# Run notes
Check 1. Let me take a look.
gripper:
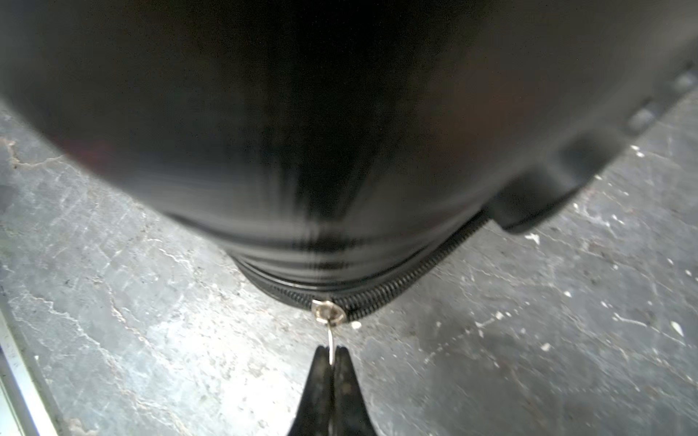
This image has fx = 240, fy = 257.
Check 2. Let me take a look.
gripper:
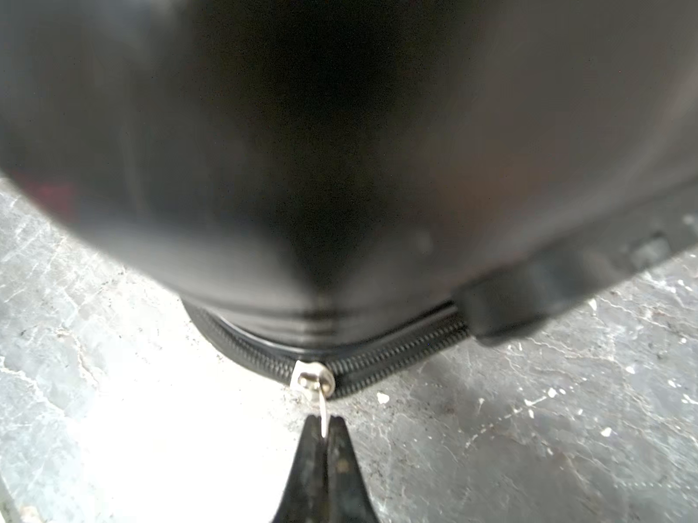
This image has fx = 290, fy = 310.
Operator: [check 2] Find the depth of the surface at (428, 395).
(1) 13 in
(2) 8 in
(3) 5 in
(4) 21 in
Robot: 2
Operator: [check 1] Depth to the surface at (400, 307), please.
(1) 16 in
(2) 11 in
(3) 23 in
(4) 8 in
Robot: 4
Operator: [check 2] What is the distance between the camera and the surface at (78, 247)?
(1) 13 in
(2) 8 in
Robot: 2
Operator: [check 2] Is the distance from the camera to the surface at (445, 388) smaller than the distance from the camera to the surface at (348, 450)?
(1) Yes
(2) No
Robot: 2
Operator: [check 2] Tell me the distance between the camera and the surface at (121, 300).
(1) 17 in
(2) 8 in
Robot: 2
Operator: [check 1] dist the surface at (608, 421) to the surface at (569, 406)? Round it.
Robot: 1 in
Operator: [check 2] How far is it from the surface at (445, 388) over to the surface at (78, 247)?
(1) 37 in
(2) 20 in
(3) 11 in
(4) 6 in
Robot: 3
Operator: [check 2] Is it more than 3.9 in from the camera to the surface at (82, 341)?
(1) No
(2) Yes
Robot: 2
